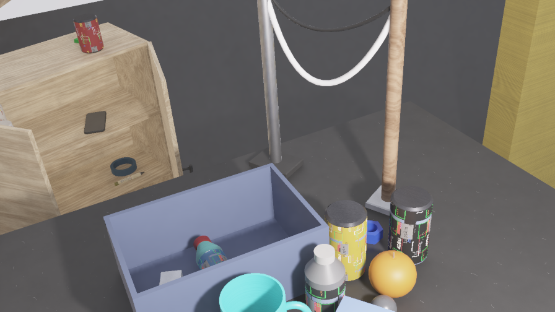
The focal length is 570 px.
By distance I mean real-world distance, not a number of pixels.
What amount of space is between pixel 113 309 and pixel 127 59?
1.329 metres

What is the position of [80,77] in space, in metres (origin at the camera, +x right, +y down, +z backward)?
(-0.729, -0.292, -2.091)

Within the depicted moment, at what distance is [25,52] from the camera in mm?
1882

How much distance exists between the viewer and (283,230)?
40.49 inches

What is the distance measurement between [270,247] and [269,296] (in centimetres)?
7.0

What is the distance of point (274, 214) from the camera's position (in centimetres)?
105.2

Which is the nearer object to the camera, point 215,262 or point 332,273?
point 332,273

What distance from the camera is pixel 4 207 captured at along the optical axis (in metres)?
1.641

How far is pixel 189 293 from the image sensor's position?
2.598 ft

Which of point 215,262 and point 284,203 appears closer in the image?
point 215,262

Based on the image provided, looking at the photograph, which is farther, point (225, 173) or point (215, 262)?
point (225, 173)

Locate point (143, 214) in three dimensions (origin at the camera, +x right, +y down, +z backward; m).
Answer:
(-0.220, 0.096, -0.928)

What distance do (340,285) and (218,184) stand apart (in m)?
0.281

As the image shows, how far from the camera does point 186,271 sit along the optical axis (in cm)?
95.6

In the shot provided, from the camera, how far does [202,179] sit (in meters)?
1.186

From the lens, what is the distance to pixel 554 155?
2.086 metres

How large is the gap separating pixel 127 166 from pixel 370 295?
1529 mm

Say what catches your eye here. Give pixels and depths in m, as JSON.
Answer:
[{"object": "bottle", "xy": [324, 280], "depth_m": 0.801}, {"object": "nut", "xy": [373, 232], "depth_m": 0.983}, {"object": "can", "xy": [348, 235], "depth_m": 0.859}]
